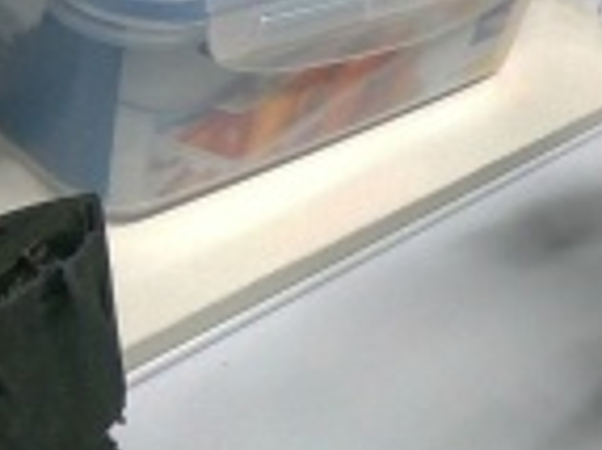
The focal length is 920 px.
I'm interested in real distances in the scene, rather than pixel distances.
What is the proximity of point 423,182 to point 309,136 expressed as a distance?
0.038 meters

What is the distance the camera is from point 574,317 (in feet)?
0.882

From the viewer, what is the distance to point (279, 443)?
0.218 metres

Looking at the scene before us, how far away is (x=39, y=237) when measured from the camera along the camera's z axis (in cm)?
8.5

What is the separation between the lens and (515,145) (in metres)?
0.309

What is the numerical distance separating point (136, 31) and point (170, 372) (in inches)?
3.15

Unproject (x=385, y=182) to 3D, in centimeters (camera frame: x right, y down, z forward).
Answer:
(2.6, -1.3, 27.8)

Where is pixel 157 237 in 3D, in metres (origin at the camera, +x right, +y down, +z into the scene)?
(-0.035, 0.003, 0.243)

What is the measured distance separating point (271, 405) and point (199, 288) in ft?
0.110

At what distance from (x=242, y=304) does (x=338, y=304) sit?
3.0cm

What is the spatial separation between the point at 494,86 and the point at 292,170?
0.340ft

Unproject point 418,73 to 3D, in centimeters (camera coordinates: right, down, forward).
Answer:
(3.9, -5.0, 29.8)

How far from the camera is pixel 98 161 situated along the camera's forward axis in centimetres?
23.6

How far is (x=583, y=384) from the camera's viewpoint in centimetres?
24.8

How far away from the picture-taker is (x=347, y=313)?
0.254 meters

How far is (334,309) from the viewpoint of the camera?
10.01 inches

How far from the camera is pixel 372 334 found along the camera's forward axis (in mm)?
249
